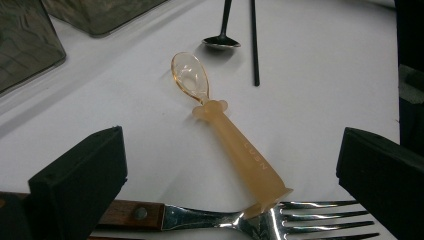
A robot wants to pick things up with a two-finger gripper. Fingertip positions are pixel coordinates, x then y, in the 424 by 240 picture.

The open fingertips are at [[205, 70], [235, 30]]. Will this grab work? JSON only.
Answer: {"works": false, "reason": "slips"}

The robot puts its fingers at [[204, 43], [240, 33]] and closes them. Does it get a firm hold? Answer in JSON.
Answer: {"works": false, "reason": "slips"}

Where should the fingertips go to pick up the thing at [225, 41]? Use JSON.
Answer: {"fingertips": [[191, 31], [256, 66]]}

